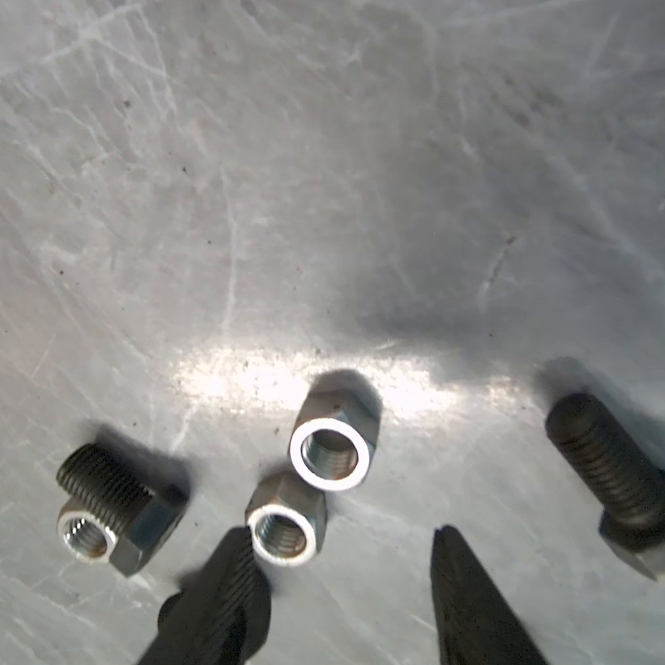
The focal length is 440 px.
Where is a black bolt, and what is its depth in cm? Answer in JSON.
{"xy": [92, 475], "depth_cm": 14.5}
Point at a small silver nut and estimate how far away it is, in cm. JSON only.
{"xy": [332, 448], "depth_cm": 13.4}
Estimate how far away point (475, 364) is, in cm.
12.1
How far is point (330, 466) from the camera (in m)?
0.131
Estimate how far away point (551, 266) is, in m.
0.109
